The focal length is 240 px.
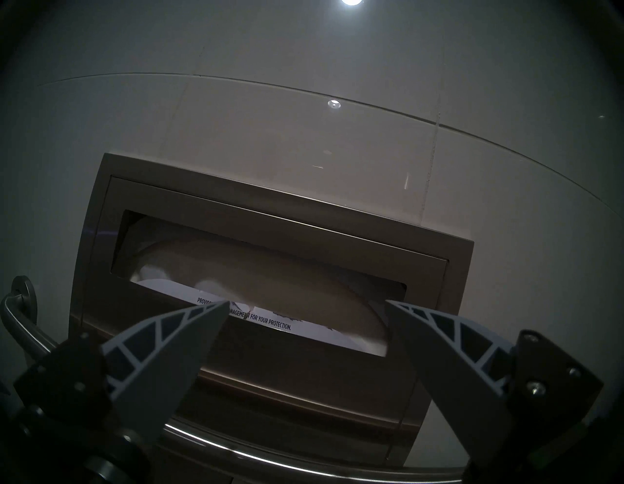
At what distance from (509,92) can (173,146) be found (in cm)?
42.3

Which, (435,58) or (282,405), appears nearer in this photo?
(282,405)

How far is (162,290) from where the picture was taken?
0.26m

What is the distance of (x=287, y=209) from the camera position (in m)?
0.24

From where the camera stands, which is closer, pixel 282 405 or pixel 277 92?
pixel 282 405

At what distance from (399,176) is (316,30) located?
21.2cm

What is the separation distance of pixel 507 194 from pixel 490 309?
0.13 metres

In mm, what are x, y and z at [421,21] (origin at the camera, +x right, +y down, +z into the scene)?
(151, -291, 255)

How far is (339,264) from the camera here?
0.23m

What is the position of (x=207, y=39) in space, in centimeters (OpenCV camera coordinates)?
(-13.1, -26.2, 26.4)

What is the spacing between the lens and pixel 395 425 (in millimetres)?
220

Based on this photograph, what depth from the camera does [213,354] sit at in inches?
9.48

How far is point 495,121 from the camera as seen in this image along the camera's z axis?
24.3 centimetres

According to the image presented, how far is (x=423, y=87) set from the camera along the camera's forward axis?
0.818 feet

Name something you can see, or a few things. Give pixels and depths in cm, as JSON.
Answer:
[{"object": "toilet seat cover", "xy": [270, 270], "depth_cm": 28.0}]

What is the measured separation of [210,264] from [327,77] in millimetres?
258

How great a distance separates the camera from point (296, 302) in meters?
0.27

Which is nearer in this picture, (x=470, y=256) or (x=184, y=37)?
(x=470, y=256)
